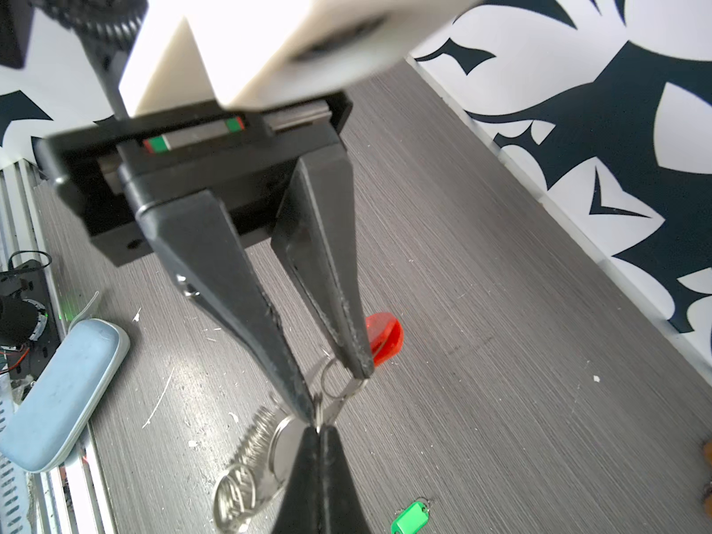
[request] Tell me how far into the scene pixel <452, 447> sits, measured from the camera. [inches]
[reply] 15
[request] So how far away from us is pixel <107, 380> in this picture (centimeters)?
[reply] 37
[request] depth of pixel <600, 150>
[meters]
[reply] 0.43
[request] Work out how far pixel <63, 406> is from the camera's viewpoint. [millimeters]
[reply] 333
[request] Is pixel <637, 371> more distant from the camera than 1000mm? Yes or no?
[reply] no
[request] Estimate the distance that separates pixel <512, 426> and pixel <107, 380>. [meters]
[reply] 0.53
